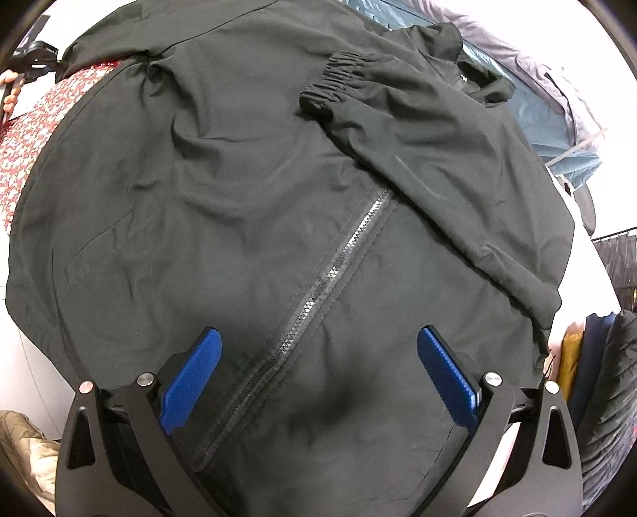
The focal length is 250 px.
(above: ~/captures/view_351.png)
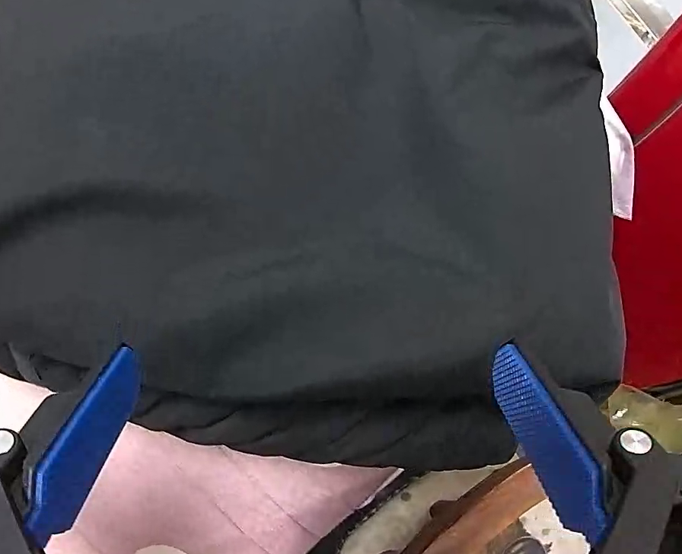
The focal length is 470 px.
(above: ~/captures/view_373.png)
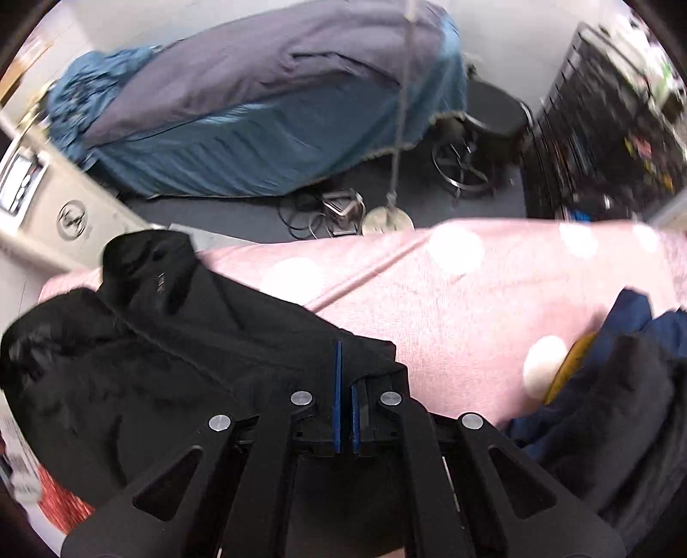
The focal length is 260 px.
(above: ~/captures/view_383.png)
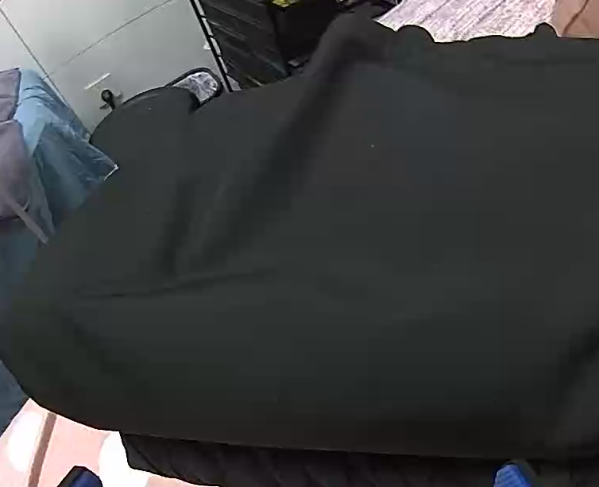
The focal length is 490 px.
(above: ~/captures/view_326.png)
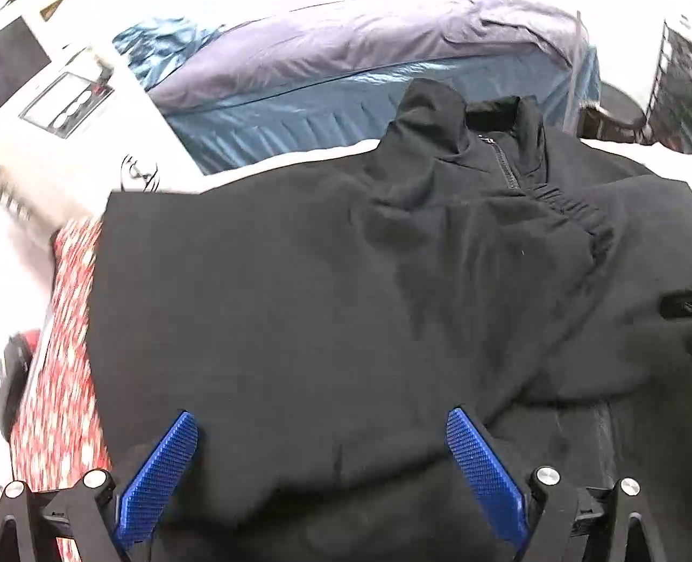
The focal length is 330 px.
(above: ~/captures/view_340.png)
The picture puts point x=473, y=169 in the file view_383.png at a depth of 1.082m.
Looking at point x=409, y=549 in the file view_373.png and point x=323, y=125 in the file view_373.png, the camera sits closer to point x=323, y=125 in the file view_373.png.
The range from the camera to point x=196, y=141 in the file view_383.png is 0.765m.
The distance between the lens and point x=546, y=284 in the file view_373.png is 0.228m.
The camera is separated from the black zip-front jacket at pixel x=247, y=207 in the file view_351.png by 0.197m.
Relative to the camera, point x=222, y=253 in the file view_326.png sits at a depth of 0.309m.
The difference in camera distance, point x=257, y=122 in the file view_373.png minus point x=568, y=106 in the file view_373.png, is -0.038m.
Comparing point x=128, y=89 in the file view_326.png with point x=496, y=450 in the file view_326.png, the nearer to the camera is point x=496, y=450 in the file view_326.png.
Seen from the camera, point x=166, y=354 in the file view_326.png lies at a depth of 0.269m.
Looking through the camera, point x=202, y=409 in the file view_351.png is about 0.168m away.
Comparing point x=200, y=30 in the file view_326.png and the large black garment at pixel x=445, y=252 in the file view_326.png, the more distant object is point x=200, y=30 in the file view_326.png.
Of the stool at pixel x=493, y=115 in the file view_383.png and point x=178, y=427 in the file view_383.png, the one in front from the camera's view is point x=178, y=427 in the file view_383.png.
